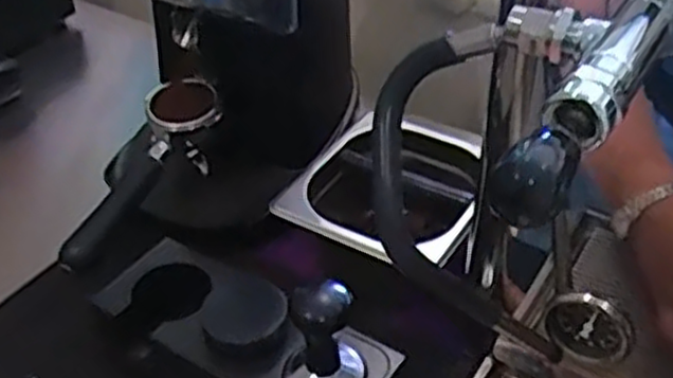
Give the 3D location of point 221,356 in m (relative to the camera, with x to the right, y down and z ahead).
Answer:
(-0.084, 0.123, 0.575)

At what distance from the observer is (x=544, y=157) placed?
0.257m

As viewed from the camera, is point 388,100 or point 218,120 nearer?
point 388,100

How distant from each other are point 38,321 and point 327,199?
276 millimetres

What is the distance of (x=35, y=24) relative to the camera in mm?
1116

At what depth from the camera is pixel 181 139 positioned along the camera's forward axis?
2.458 ft

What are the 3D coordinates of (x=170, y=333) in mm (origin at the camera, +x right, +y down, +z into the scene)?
(-125, 109, 592)

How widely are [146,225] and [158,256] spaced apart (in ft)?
0.236

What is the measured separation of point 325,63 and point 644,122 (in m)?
0.310

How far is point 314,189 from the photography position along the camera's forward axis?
28.70 inches

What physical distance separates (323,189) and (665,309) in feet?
1.062

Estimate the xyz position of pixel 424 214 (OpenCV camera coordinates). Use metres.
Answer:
(0.088, 0.025, 0.781)

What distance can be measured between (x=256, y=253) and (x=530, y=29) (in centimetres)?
45.4

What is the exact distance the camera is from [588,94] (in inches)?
11.14

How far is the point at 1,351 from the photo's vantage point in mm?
673

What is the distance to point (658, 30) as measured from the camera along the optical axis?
1.084ft

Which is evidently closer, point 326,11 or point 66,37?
point 326,11

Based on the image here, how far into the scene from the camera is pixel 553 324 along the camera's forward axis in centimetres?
48.7

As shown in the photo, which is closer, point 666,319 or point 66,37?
point 666,319

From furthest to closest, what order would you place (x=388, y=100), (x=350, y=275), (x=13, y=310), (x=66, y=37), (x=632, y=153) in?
(x=66, y=37) → (x=350, y=275) → (x=13, y=310) → (x=632, y=153) → (x=388, y=100)

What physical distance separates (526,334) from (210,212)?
1.295 feet

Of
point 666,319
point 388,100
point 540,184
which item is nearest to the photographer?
point 540,184

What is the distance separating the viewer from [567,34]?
32.4cm
